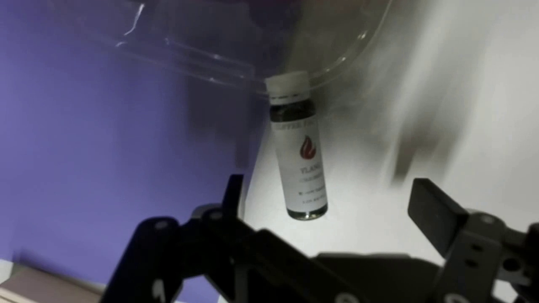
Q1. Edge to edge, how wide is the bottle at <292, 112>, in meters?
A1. 0.022 meters

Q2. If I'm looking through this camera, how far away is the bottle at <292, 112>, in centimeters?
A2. 15.3 centimeters

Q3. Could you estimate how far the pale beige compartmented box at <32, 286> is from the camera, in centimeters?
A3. 19.8 centimeters

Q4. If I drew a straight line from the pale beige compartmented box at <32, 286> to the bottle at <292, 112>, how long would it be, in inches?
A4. 7.9 inches

